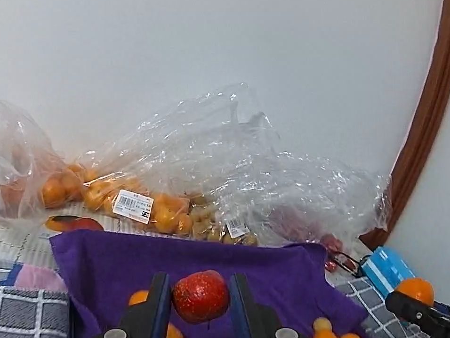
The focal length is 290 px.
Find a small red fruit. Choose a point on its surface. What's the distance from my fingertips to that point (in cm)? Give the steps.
Where the fingertips would meet: at (198, 283), depth ≈ 13.1 cm
Small red fruit: at (199, 296), depth ≈ 11.5 cm
Forward = object depth - fingertip depth = 11.5 - 13.1 = -1.6 cm
Right of the fingertips ≈ 0.0 cm
Down from the fingertips ≈ 0.1 cm
Straight-line distance = sqrt(forward^2 + right^2 + down^2) = sqrt((-1.6)^2 + 0.0^2 + 0.1^2) = 1.6 cm
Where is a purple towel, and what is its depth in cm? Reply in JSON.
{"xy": [103, 266], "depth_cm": 29.9}
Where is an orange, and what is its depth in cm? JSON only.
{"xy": [419, 289], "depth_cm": 19.0}
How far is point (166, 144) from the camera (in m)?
0.417
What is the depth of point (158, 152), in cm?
41.7
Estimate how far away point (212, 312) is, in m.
0.117
